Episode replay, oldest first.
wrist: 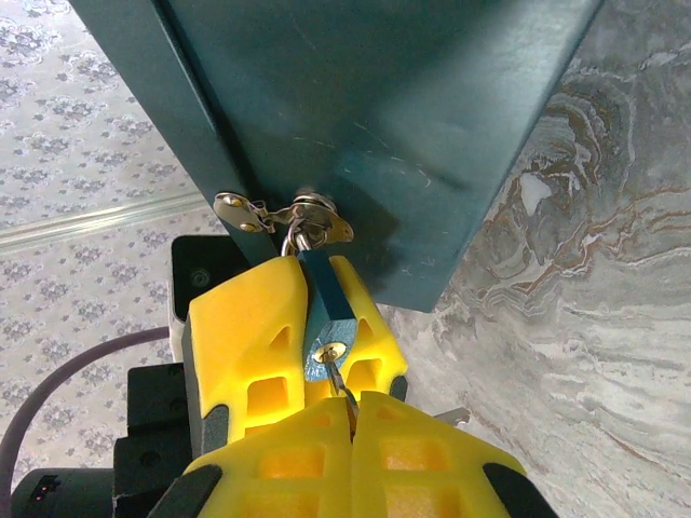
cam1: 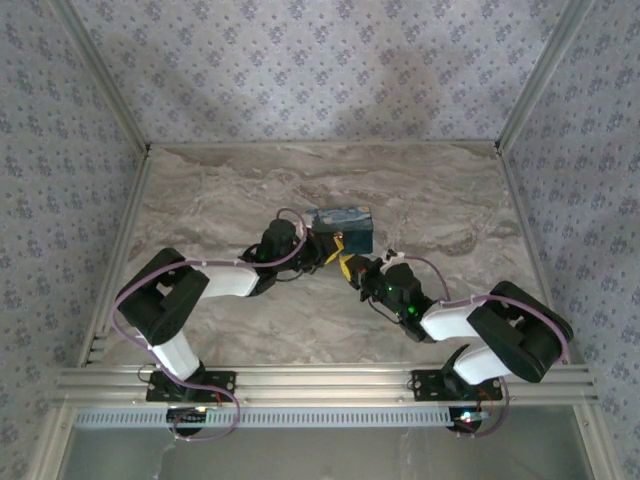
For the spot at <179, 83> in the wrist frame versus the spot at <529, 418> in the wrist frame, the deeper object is the spot at <529, 418> in the wrist frame.
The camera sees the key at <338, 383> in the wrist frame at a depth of 10.5 centimeters.
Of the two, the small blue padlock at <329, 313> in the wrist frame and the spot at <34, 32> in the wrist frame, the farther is the spot at <34, 32> in the wrist frame.
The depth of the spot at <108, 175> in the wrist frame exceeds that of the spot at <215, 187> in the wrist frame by 63.6 centimeters.
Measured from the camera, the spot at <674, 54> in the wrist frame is 11.3 centimeters away.
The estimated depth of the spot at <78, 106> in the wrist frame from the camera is 60.7 centimeters.
